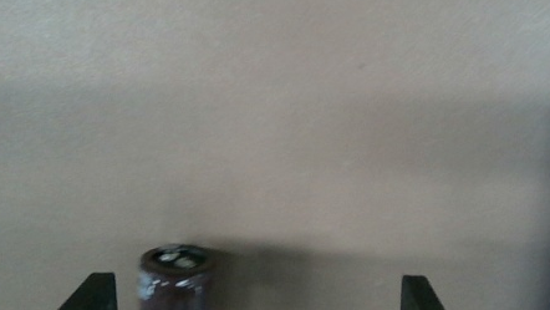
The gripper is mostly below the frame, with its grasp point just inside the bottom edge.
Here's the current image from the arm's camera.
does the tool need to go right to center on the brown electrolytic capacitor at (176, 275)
no
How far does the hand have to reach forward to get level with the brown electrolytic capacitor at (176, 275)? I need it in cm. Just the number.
1.5
